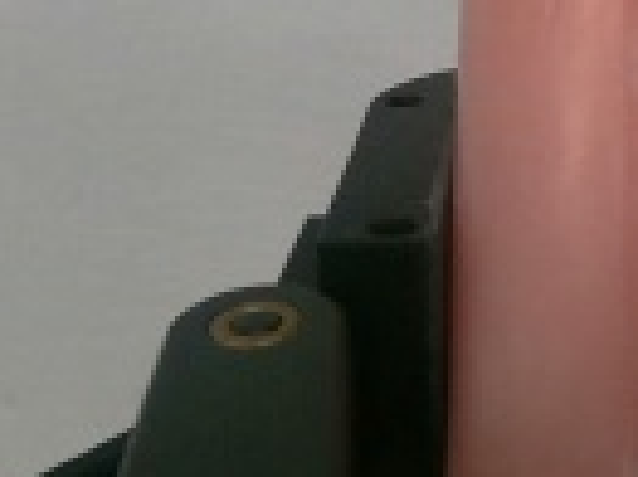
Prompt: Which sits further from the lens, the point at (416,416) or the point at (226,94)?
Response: The point at (226,94).

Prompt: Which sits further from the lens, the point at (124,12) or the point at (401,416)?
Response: The point at (124,12).

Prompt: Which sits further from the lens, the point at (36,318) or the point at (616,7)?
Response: The point at (36,318).

